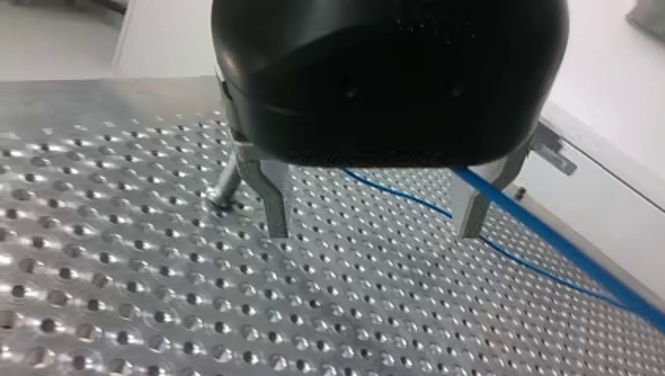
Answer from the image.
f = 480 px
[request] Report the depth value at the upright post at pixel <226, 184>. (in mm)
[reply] I'd estimate 294 millimeters.
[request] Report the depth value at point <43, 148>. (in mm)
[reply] I'd estimate 262 millimeters.
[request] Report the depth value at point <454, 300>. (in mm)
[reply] I'd estimate 362 millimeters.
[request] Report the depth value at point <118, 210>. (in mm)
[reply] I'd estimate 255 millimeters.
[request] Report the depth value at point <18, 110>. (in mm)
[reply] I'd estimate 273 millimeters.
